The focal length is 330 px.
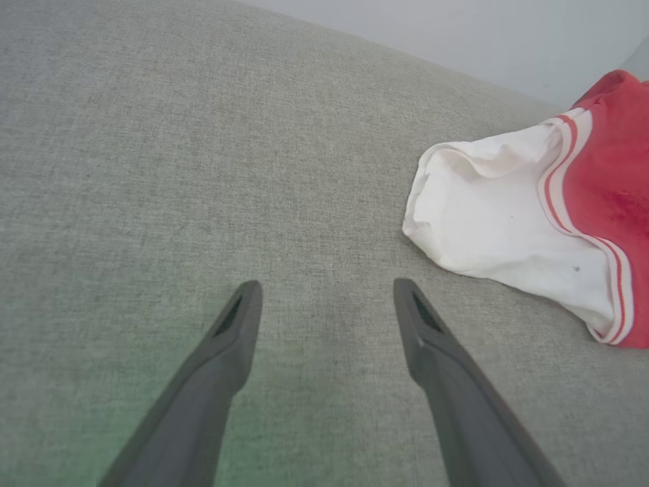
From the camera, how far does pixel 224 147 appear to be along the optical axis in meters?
0.164

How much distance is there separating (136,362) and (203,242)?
49mm

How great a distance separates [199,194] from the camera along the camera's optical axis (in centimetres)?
14.7

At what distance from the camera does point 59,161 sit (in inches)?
5.49

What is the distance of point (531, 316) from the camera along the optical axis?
162 millimetres

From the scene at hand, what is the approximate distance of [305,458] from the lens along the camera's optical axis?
0.113 m

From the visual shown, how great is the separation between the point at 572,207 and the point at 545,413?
10.9 cm

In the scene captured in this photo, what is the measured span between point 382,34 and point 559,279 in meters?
0.437

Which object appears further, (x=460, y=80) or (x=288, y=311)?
(x=460, y=80)

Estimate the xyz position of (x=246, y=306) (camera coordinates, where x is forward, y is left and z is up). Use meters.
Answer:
(0.093, 0.022, -0.017)

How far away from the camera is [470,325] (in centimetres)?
15.1

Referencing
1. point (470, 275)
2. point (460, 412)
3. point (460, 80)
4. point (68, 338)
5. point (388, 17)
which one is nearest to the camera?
point (460, 412)

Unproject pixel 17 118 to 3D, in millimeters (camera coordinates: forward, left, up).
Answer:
(146, 138, 56)

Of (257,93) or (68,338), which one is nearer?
(68,338)

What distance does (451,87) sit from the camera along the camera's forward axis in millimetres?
254

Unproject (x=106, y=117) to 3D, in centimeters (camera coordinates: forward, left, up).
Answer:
(15.7, 10.4, 6.0)

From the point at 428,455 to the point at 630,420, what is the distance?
0.370 feet

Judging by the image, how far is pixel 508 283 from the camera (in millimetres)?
168

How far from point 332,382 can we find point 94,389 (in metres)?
0.078

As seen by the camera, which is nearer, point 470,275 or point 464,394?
point 464,394

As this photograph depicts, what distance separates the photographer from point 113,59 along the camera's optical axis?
0.180m

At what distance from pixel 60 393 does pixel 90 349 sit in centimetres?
1.5

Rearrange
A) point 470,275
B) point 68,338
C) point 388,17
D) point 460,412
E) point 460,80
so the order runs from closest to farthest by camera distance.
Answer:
point 460,412
point 68,338
point 470,275
point 460,80
point 388,17
